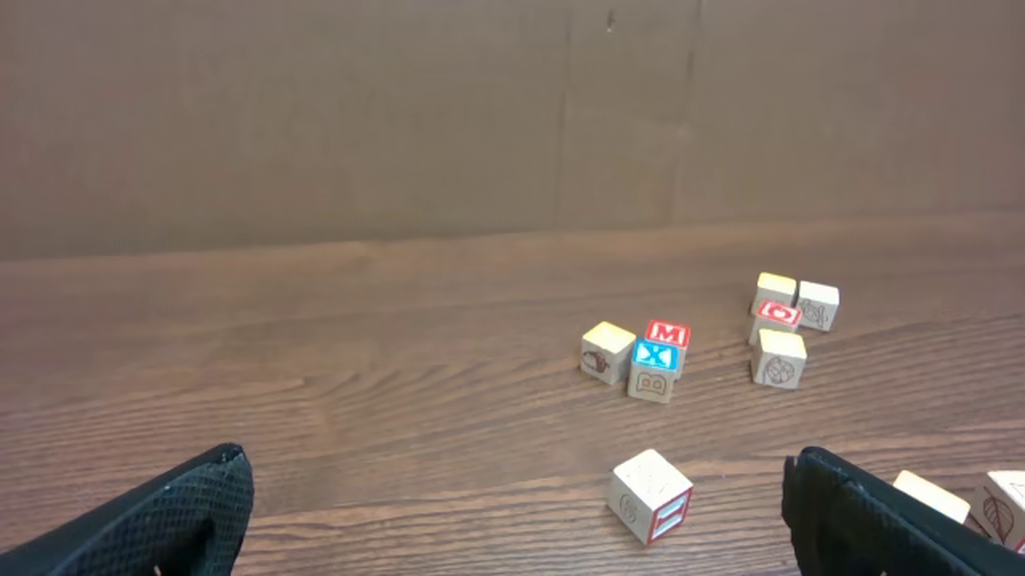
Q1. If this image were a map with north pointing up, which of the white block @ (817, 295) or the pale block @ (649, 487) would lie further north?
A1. The white block

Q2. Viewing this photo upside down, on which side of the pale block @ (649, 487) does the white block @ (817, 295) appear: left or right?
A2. Left

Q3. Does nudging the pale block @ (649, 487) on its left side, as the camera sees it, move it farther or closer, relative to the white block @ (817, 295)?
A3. Closer

